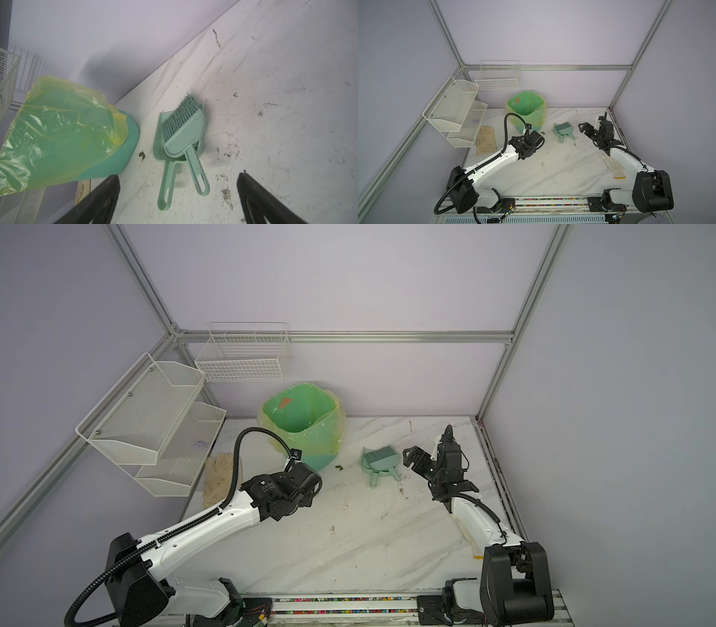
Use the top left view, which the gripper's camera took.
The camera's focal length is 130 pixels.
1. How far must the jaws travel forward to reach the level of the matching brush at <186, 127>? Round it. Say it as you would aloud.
Seventeen centimetres
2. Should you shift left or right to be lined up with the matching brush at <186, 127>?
Right
